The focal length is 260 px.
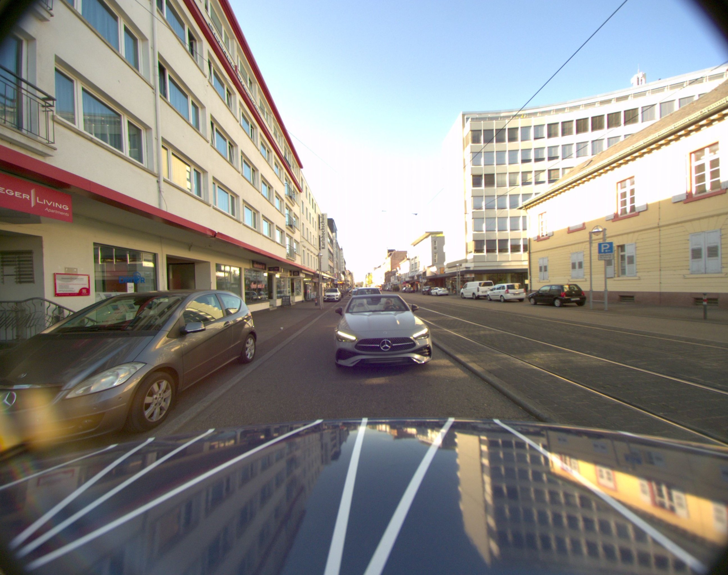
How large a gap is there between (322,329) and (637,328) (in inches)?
448

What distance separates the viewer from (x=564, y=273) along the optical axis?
67.3ft

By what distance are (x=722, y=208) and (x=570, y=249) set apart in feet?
27.6

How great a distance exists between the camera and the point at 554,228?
70.4 feet

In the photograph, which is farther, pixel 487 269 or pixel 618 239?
pixel 487 269

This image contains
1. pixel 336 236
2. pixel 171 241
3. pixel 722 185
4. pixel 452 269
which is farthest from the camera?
pixel 336 236

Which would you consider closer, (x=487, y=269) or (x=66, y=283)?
(x=66, y=283)

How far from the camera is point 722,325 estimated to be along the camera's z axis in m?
8.87

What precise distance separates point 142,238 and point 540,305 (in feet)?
73.6

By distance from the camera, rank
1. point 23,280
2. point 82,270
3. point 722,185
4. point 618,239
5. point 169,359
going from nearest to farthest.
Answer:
point 169,359 → point 23,280 → point 82,270 → point 722,185 → point 618,239

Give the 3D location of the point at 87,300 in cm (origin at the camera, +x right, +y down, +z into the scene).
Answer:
(-664, 24, 612)

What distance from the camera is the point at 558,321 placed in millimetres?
11118

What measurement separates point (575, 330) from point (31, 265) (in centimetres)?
1415

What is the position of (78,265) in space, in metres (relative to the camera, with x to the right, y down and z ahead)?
(-6.65, -0.57, 5.92)

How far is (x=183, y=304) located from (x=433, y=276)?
49532mm

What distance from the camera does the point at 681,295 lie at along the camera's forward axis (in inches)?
517

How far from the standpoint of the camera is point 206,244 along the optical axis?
9233 millimetres

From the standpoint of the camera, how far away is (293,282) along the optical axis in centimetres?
2625

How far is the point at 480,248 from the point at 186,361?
45.3m

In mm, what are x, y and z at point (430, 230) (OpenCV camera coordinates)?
(15715, -14331, 61825)

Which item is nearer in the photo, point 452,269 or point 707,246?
point 707,246

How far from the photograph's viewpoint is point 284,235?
2309 cm

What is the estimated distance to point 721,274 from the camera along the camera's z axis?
11658 mm
